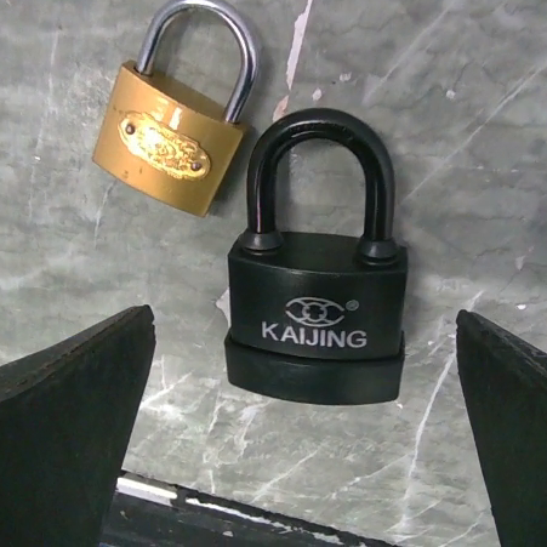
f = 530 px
In the photo, is the black padlock near 318,311 further right or further left than the brass padlock near 167,141? -> Right.
To head to the brass padlock near 167,141, should the black padlock near 318,311 move down or up in the image? -> Up.
